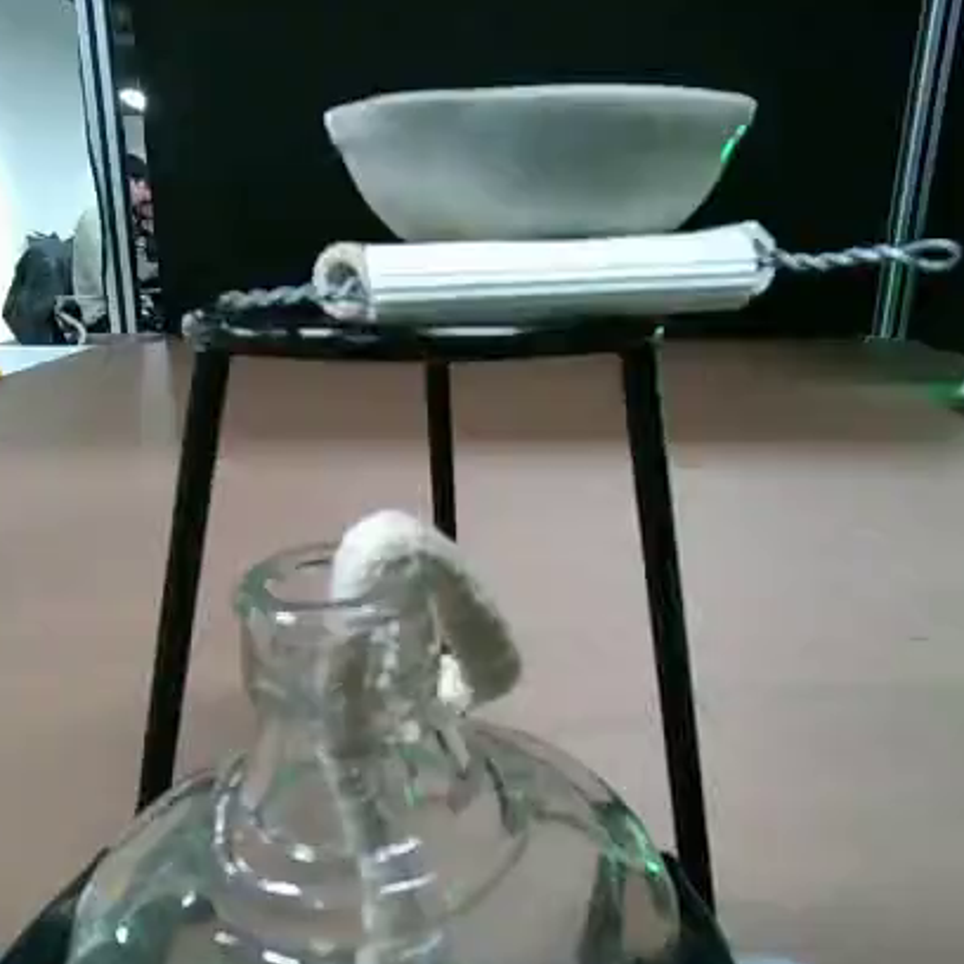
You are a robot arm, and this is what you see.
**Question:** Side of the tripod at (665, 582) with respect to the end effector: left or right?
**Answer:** right

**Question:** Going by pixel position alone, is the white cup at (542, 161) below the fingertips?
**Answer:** no

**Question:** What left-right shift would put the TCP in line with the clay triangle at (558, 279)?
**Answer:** 2.5cm right

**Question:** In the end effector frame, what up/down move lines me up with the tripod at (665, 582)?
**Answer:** 5.0cm up

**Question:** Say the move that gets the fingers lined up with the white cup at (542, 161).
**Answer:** 2.2cm right and 10.9cm up

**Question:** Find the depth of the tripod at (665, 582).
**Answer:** 14.9cm

